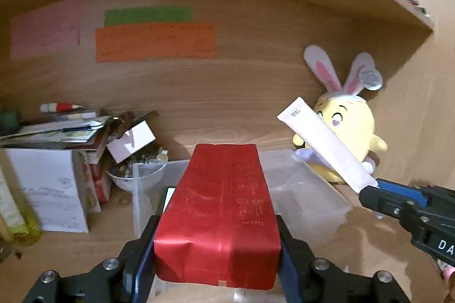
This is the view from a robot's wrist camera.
### Look at the yellow bunny-eared chick plush. Is the red packet farther from the camera than that, or closer?
closer

### Is the width of the red packet shorter than 3 inches?
yes

### Where the red packet is the reference, is the yellow bunny-eared chick plush right or left of it in the photo?
right

### To be placed on the yellow bunny-eared chick plush, does the red packet have to go down or up in the frame?
up

